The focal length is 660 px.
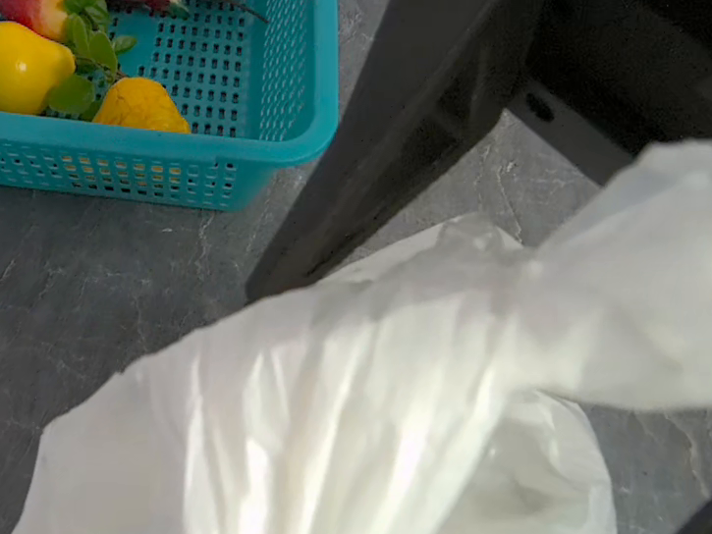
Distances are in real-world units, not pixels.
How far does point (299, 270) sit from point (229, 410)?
0.04 metres

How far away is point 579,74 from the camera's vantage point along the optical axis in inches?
6.00

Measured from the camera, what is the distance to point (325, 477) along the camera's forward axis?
0.264ft

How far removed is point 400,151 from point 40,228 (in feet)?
1.09

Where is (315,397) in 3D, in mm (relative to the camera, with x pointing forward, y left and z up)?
(79, 5, -14)

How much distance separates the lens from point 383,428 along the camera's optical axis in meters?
0.08

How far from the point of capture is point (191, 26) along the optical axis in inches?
19.51

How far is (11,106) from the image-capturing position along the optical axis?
1.269 ft

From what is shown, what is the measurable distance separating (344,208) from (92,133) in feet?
0.78

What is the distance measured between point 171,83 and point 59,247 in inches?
5.78

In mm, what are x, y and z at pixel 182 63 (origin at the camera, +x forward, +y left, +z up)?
(477, 131, 144)

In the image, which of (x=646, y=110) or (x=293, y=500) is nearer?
(x=293, y=500)

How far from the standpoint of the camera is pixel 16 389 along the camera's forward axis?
13.60 inches

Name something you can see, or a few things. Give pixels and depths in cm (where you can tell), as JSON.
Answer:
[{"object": "yellow fruit", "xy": [16, 64], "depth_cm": 38.0}, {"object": "handle", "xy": [413, 383]}]

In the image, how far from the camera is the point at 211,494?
3.03 inches

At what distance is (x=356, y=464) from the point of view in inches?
3.19
